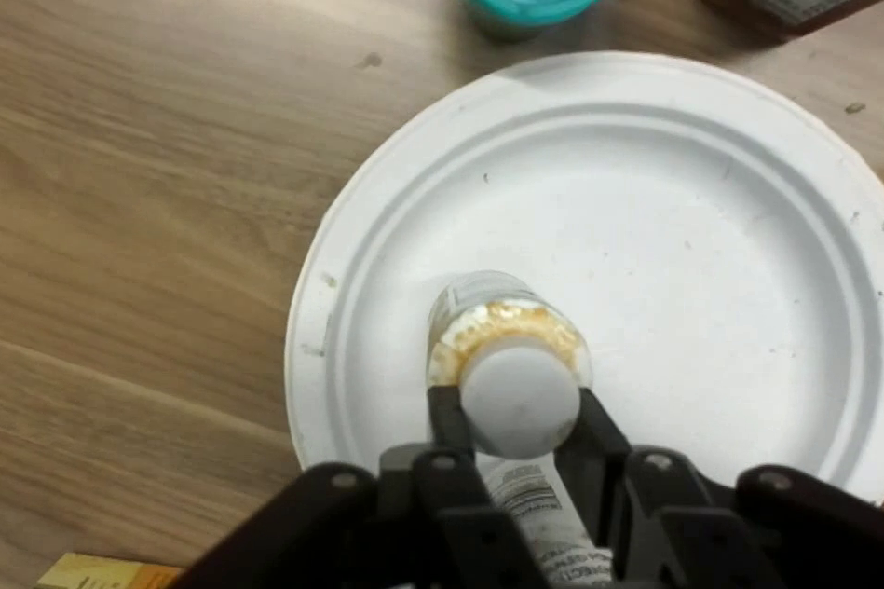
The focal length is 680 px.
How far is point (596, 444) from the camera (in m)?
0.142
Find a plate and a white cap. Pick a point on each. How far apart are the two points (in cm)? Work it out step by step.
Plate: at (619, 175), depth ≈ 23.9 cm
White cap: at (520, 388), depth ≈ 15.4 cm
Difference across the image ≈ 8.5 cm
Depth difference = 23.9 - 15.4 = 8.5 cm
Distance = √(difference across the image² + depth difference²) = √(8.5² + 8.5²) = 12.0 cm
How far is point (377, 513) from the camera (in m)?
0.120
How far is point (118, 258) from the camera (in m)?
0.261
